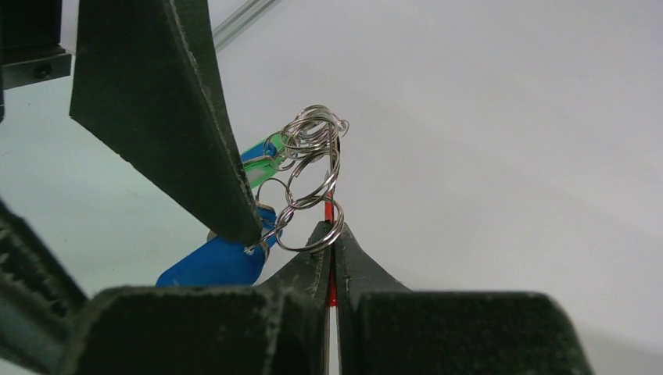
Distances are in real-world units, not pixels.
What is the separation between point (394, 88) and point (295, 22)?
0.277m

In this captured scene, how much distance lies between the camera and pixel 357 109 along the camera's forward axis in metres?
0.676

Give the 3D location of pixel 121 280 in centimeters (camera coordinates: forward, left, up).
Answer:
(46.6, 29.7, -12.7)

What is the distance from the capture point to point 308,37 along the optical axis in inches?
28.42

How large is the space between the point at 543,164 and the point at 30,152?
2.524 ft

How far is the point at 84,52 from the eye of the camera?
0.097 metres

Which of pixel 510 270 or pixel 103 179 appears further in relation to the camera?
pixel 510 270

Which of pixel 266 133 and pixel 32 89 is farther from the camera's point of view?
pixel 266 133

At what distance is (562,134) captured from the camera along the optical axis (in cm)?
55.4

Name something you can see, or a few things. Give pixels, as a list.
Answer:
- keyring [313,149]

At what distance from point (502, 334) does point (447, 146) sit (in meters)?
0.621

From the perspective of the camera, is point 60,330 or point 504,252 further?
point 504,252

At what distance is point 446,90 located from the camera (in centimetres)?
62.2

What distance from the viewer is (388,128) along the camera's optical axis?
0.653 m

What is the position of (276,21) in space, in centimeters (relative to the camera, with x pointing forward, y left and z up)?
(75.0, 13.0, 37.6)

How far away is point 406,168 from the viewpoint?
2.092 feet

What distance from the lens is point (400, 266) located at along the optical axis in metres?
0.629

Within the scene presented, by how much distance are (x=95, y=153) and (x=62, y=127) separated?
5.6 centimetres
